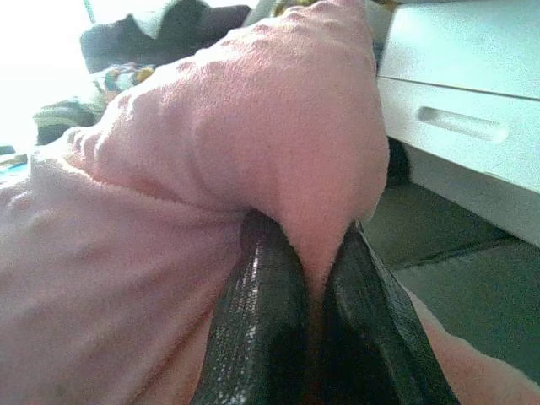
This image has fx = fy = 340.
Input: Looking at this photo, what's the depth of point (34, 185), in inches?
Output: Measured from the camera, point (34, 185) is 5.1 inches away.
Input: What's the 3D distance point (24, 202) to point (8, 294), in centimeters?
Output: Measured point to point, point (24, 202) and point (8, 294) are 3.9 centimeters apart.
